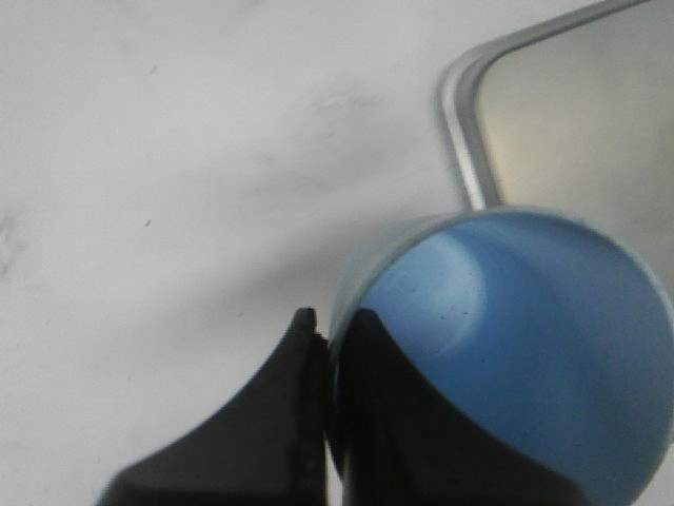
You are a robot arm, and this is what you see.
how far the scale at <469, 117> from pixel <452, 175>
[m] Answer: about 0.037 m
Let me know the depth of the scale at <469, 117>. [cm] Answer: about 21.6 cm
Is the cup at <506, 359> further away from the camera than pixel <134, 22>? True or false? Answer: false
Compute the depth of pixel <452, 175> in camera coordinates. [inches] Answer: about 9.7 in
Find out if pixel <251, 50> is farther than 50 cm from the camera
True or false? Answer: false
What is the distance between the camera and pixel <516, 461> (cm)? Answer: about 6.6 cm
